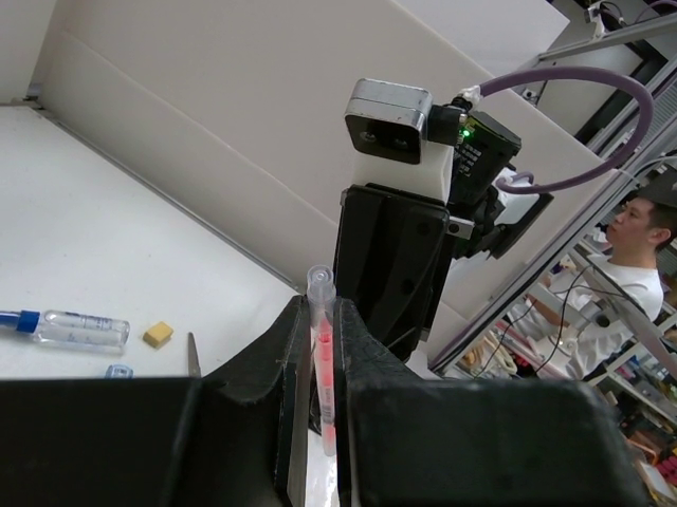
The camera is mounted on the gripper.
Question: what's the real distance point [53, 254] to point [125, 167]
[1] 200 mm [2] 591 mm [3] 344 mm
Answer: 3

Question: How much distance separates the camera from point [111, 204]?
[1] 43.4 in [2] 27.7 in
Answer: 2

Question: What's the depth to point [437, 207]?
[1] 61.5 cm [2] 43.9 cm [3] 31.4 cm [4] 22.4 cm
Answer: 4

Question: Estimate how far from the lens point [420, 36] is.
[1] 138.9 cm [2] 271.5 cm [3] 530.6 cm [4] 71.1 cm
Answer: 4

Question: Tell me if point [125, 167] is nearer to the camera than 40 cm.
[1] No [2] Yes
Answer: 1

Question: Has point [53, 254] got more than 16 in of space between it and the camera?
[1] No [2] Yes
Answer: 2

